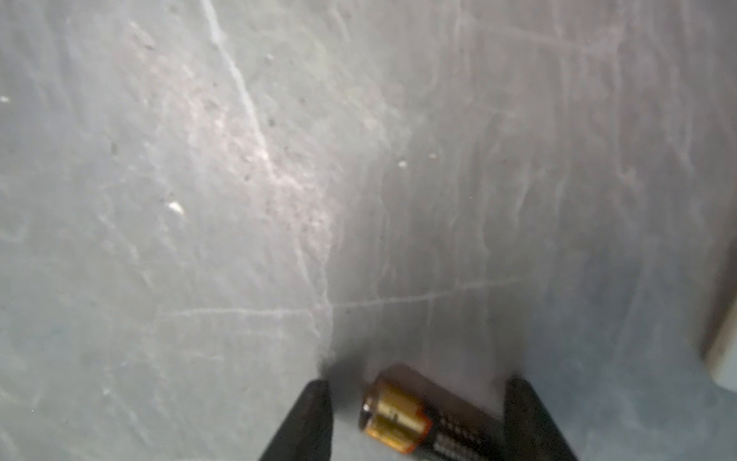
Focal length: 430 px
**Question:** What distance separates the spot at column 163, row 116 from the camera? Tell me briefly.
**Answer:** Close to 8.4 centimetres.

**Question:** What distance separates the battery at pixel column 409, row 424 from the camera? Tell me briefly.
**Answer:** Close to 10.0 centimetres.

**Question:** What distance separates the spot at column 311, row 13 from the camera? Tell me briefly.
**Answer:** Close to 7.0 centimetres.

